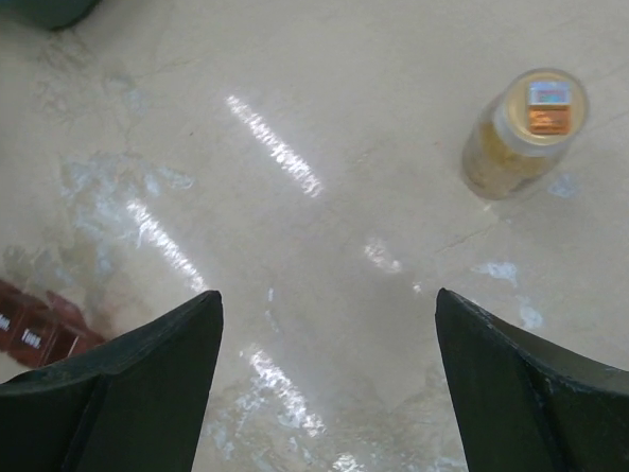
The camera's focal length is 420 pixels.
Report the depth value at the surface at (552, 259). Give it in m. Roughly 0.27 metres
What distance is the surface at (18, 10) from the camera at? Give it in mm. Roughly 320 millimetres
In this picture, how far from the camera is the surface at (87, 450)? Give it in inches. Roughly 3 inches
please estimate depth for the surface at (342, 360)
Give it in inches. Roughly 11 inches
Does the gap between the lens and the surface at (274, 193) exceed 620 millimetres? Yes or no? No
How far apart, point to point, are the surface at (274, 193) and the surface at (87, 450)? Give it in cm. Roughly 25 centimetres
